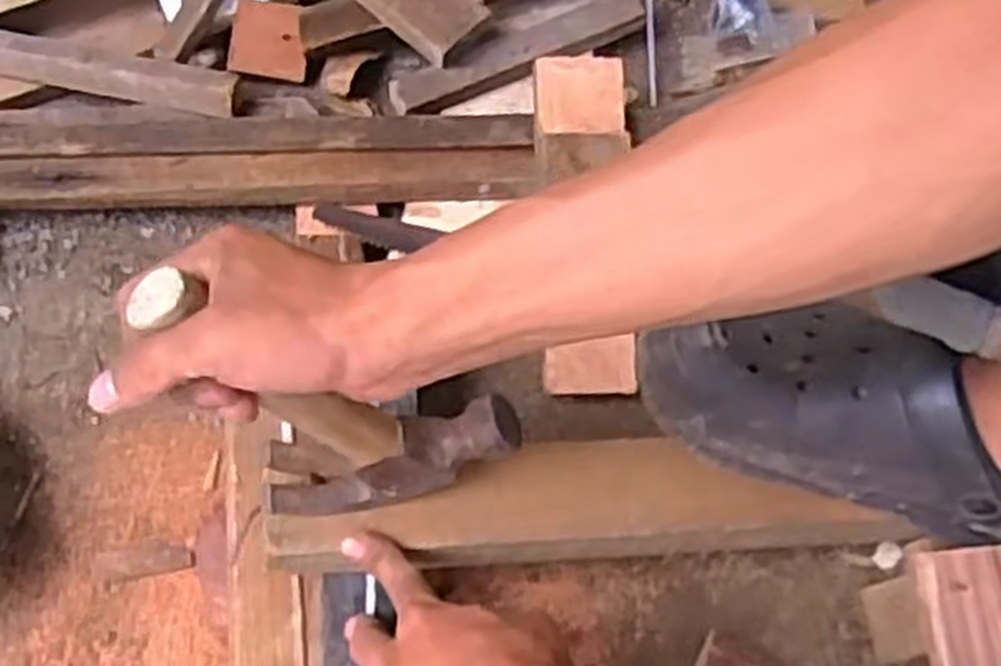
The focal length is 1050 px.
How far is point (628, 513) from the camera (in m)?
0.56
